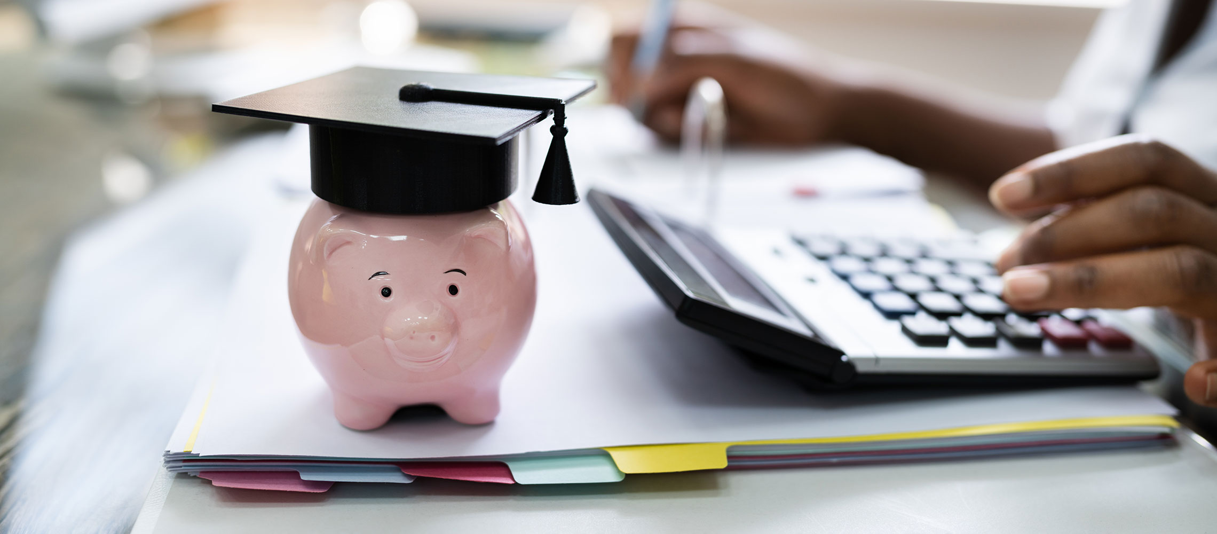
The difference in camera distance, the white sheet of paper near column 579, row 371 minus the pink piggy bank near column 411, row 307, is 3 in.
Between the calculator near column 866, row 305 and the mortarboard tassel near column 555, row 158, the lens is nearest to the mortarboard tassel.
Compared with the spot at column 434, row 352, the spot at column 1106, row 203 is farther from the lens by 3 in.
